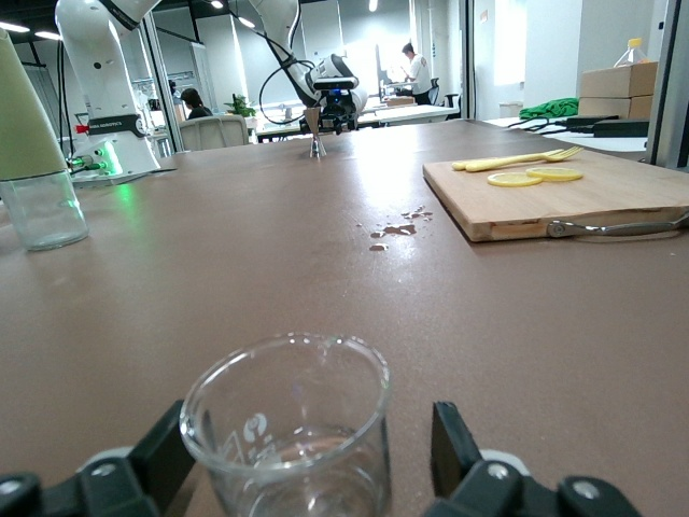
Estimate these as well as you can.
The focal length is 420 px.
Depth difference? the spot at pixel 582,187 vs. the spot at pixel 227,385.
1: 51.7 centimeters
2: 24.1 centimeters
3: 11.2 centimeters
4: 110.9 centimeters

2

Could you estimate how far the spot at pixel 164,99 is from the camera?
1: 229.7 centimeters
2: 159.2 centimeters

2

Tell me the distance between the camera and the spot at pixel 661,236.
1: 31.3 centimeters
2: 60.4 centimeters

1

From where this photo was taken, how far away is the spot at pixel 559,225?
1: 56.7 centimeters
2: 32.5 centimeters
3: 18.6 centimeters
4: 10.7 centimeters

2

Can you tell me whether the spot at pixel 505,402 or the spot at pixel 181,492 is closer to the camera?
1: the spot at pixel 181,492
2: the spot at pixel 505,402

1

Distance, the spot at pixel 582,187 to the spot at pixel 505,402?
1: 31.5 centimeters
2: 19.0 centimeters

1

